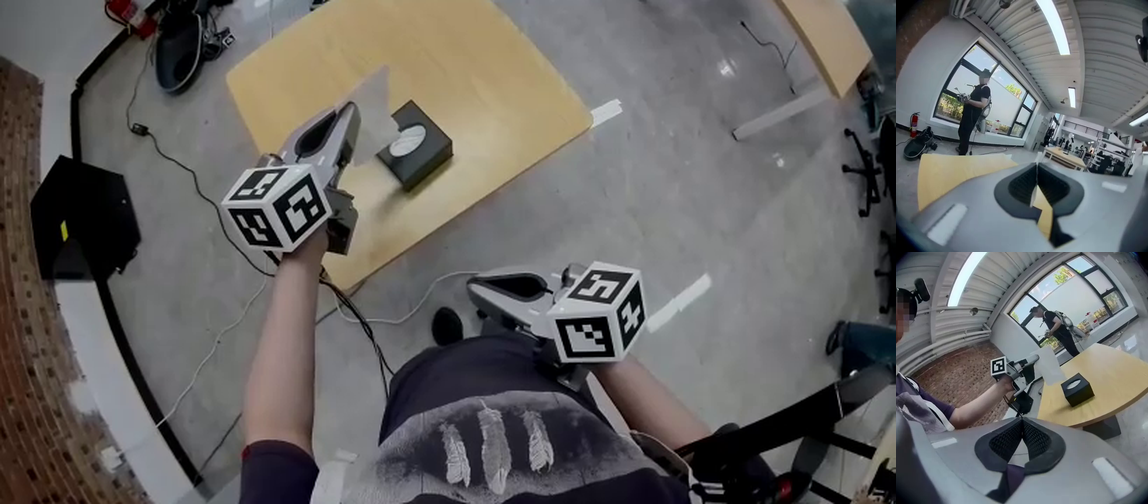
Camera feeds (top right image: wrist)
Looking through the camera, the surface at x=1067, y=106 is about 3.382 metres away.
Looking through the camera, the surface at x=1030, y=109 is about 3.698 metres away.
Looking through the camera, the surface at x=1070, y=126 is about 4.773 metres away.
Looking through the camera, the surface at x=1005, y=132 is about 3.118 metres away.
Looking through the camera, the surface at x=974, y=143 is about 2.006 metres away.
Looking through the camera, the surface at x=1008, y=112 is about 2.931 metres away.
